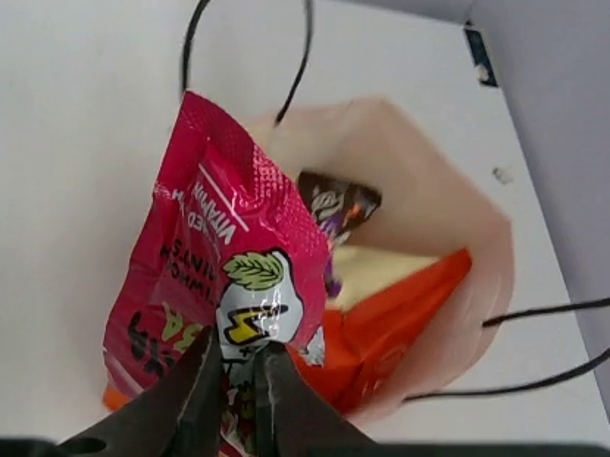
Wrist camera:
For my depth test, please say which of the spot at <328, 347> and the spot at <163, 72> is the farther object. Answer in a sentence.
When the spot at <328, 347> and the spot at <163, 72> are compared by camera distance, the farther is the spot at <163, 72>.
For my depth test, please say which of the spot at <506, 180> and the spot at <603, 359> is the farther object. Answer in a sentence.
When the spot at <506, 180> and the spot at <603, 359> are compared by camera distance, the farther is the spot at <506, 180>.
For my depth test, please say which of the spot at <325, 200> and the spot at <135, 366> is the farther object. Answer in a sentence.
When the spot at <325, 200> and the spot at <135, 366> are compared by camera distance, the farther is the spot at <325, 200>.
